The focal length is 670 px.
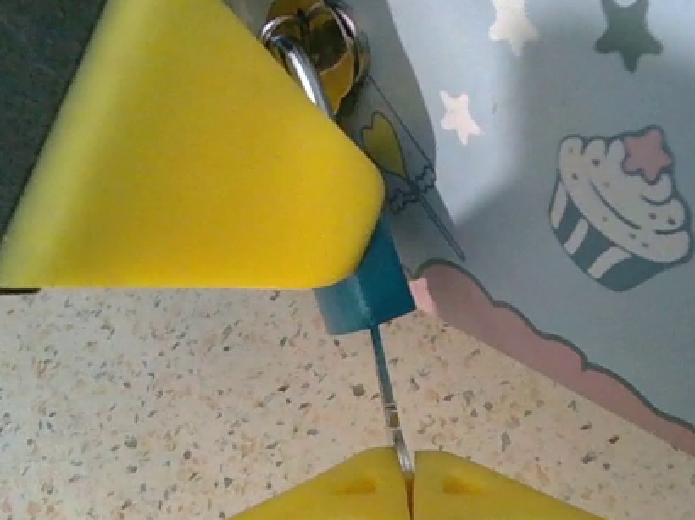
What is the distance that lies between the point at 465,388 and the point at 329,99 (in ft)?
0.327

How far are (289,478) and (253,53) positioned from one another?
0.431 ft

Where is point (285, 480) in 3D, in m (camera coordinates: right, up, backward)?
(-0.016, -0.056, -0.174)

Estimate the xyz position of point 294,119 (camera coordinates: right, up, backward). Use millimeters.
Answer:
(-6, 15, -71)

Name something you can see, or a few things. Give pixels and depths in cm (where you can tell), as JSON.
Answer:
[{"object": "padlock", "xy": [366, 295], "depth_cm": 8.4}, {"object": "key", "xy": [389, 395]}]

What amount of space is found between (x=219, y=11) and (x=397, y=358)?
13.0 centimetres

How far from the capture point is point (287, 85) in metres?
0.070

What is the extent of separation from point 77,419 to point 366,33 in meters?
0.170

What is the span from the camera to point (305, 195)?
0.074m

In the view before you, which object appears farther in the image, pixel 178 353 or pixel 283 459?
pixel 178 353

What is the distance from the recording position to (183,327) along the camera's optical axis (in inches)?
8.58

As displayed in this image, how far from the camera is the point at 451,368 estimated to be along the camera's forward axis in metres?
0.173

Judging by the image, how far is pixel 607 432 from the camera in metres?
0.148

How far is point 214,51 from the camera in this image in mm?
64

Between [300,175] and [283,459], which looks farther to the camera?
[283,459]

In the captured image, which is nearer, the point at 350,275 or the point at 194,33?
the point at 194,33

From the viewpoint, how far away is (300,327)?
199mm

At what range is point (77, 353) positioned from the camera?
0.230 m
